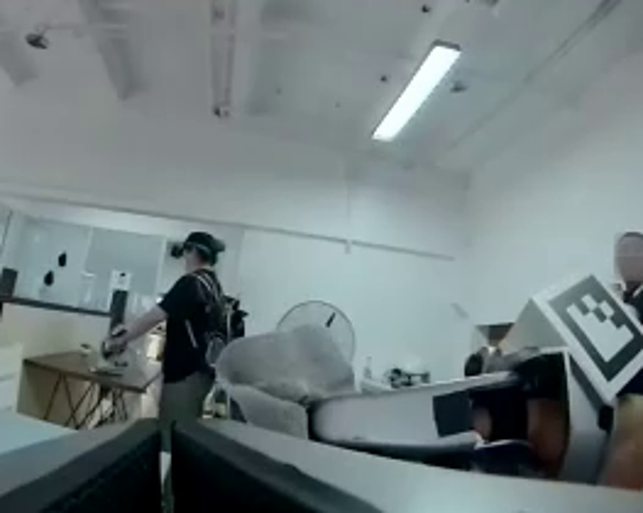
How far are pixel 411,86 and pixel 367,155 from each other?
(A) 1.80 m
(B) 3.17 m
(A) 1.80 m
ok so pixel 40,142 and pixel 77,230, which one is further away from the camera in this shot
(A) pixel 40,142
(B) pixel 77,230
(B) pixel 77,230
From pixel 260,245, how far is pixel 40,142?
(A) 9.65 m
(B) 5.27 m
(C) 2.88 m
(C) 2.88 m
quick q: pixel 23,140 under 7 m from the cam?
(A) No
(B) Yes
(B) Yes
